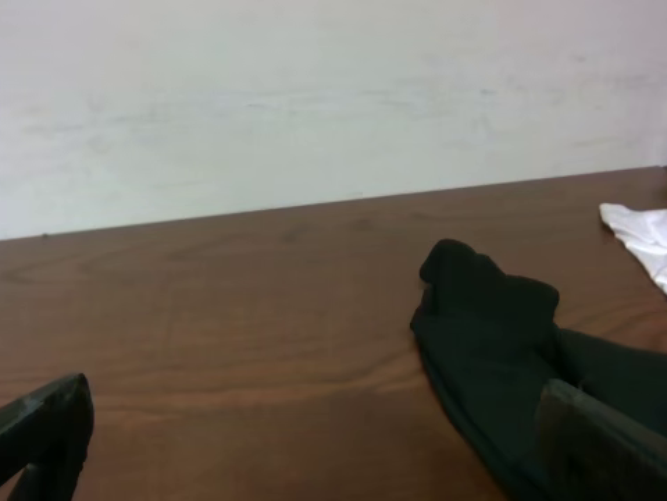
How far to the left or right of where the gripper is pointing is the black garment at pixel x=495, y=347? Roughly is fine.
Right by 12 centimeters
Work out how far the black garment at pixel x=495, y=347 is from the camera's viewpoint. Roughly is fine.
31 centimeters
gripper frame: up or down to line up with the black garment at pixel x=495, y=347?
Down
